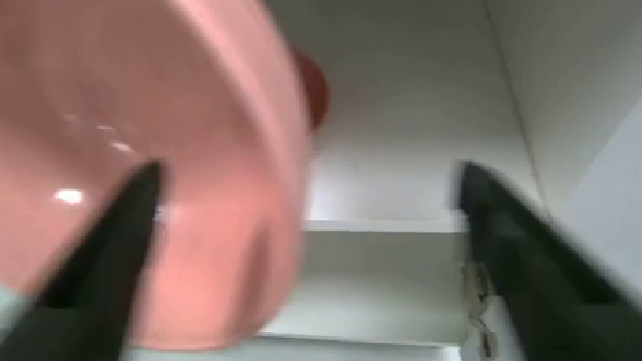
<question>How far is the spot at (379, 297) from me, looking through this camera? Use inches. A rough figure will do.</question>
<answer>approx. 23 in</answer>
<question>Is the spot at (563, 47) at a shallower depth than the spot at (33, 227)? Yes or no?</question>
<answer>no</answer>
<question>Report the point-to-point distance between the spot at (366, 255) and the spot at (50, 242). Use inches. A rough figure will do.</question>
<answer>approx. 19 in</answer>
<question>What distance is there between the spot at (631, 52) and the spot at (379, 297)? Use inches. A rough figure will do.</question>
<answer>approx. 17 in</answer>
<question>Who's closer to the camera, the spot at (366, 255) or the spot at (616, 194)?</question>
<answer>the spot at (616, 194)</answer>
<question>Next: depth of the spot at (631, 52) minus depth of the spot at (50, 242). Use inches. A rough figure will do.</question>
<answer>approx. 3 in</answer>
<question>How far is it from the spot at (563, 47) over to the spot at (616, 194)? Use inches. A rough figure will do.</question>
<answer>approx. 4 in</answer>
